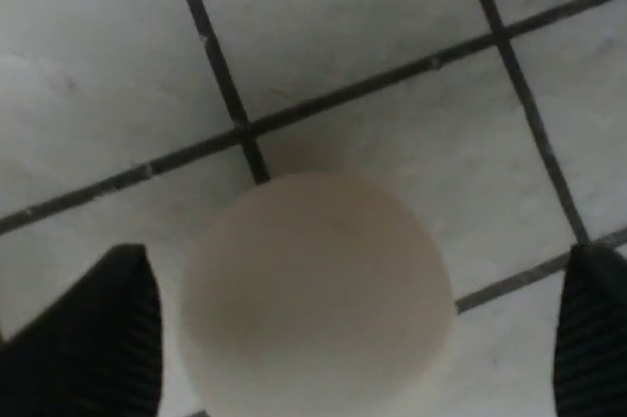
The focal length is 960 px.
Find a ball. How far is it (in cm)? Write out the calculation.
Position in the image: (318, 293)
Edge pixels: (181, 309), (454, 309)
Size in pixels = 454 - 181 = 273 px
Real size ≈ 3.9 cm
Depth = focal length * real size / size in pixels = 960 * 3.9 / 273 = 13.7 cm
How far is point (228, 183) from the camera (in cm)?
15.9
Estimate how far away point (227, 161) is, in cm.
15.9
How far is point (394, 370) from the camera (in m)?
0.133
